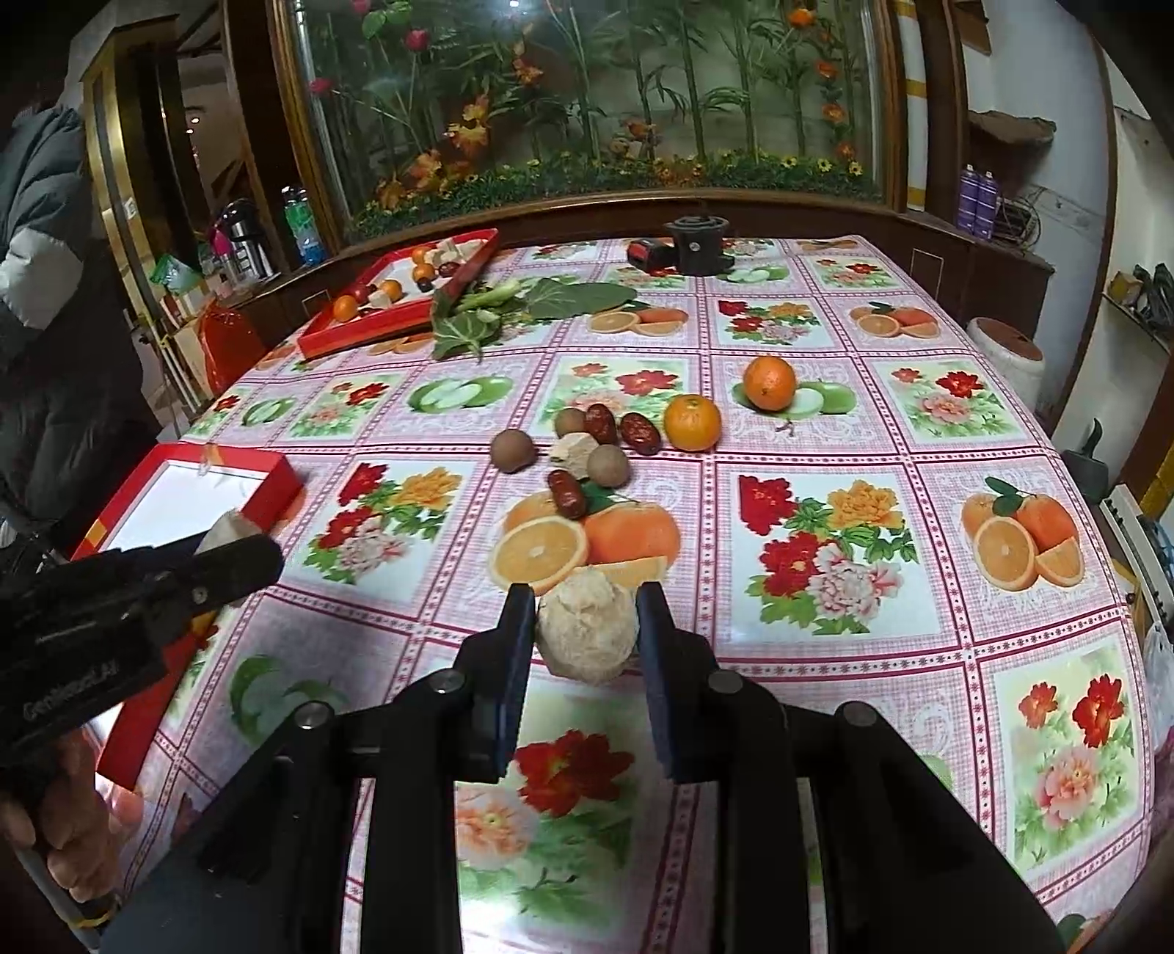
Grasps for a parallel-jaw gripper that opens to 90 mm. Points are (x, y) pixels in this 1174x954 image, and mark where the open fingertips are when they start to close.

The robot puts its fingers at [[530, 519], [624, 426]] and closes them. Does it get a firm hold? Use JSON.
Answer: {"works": false, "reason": "blocked"}

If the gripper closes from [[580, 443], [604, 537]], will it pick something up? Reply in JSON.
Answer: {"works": false, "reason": "finger_hits_object"}

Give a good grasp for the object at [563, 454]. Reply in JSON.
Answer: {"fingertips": [[531, 483], [647, 465]]}

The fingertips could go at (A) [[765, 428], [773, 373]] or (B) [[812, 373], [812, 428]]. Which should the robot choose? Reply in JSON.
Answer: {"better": "A", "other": "misses"}

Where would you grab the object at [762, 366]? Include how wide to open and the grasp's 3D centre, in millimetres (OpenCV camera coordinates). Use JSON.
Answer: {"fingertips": [[715, 379], [824, 407]], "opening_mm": 74, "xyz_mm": [119, -58, 266]}

